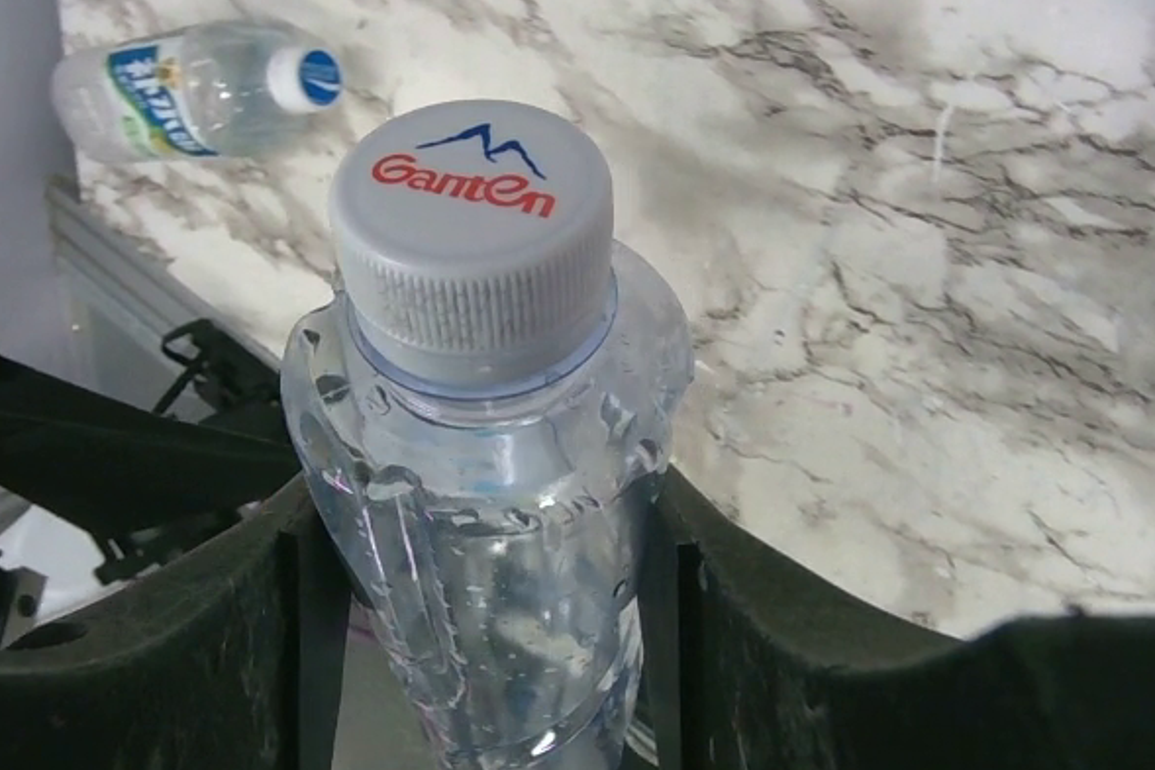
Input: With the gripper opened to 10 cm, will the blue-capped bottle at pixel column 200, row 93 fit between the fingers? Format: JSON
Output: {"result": true}
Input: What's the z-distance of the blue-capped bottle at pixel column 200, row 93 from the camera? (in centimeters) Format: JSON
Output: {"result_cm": 39.9}
